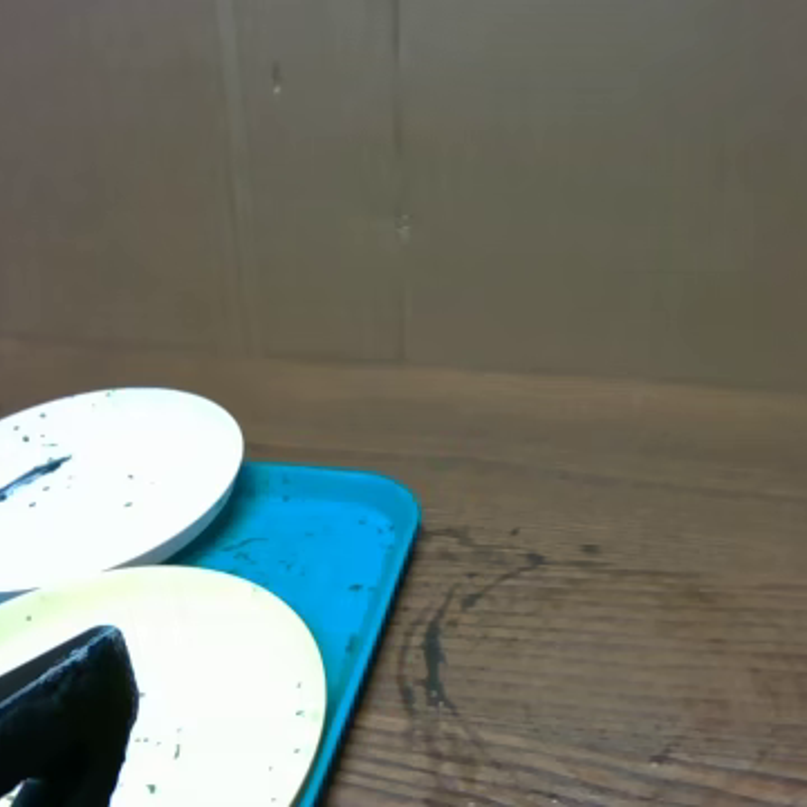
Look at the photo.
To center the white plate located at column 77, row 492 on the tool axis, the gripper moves 24.1 cm to the left and 15.8 cm down.
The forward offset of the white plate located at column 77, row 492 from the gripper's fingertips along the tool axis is 29.6 cm.
